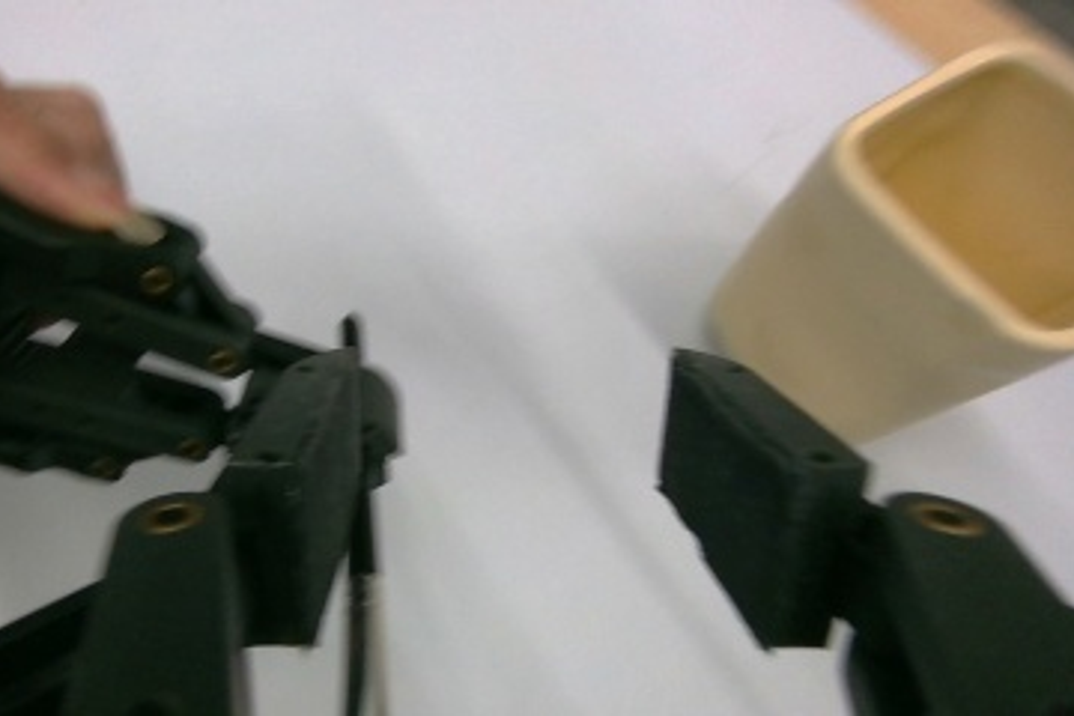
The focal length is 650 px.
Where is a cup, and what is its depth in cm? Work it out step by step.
Pixel: (902, 293)
Endpoints: (861, 115), (985, 393)
Apparent size = √((985 - 861)² + (393 - 115)²) = 304 px
Real size ≈ 8.3 cm
Depth = focal length × real size / apparent size = 650 × 8.3 / 304 = 17.7 cm
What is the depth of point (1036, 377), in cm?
26.4
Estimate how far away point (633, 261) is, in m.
0.288
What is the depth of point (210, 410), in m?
0.162
